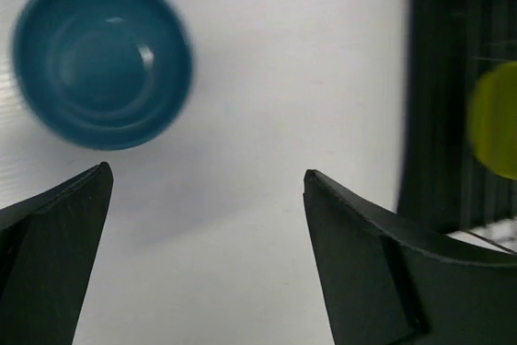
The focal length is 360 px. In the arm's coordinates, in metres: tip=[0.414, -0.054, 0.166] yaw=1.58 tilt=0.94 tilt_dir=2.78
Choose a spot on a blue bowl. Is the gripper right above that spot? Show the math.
Blue bowl: pixel (103, 56)
Going straight down, the gripper lands at: (131, 149)
Offset right in the image ≈ -0.023 m
Offset up in the image ≈ 0.069 m
Image right, in the arm's axes = (cos(yaw), sin(yaw)) = (cos(1.58), sin(1.58)) = (-0.009, 1.000)
Image up, in the arm's axes = (-sin(yaw), cos(yaw)) = (-1.000, -0.009)
Move = offset right × image right + offset up × image up = -0.023 × (-0.009, 1.000) + 0.069 × (-1.000, -0.009) = (-0.069, -0.024) m
Goal = tip + move = (0.414, -0.054) + (-0.069, -0.024) = (0.345, -0.078) m
Length of the move = √((-0.069)² + (-0.024)²) = 0.073 m
Lined up (within 0.02 m)? 0.073 ≥ 0.02, so no
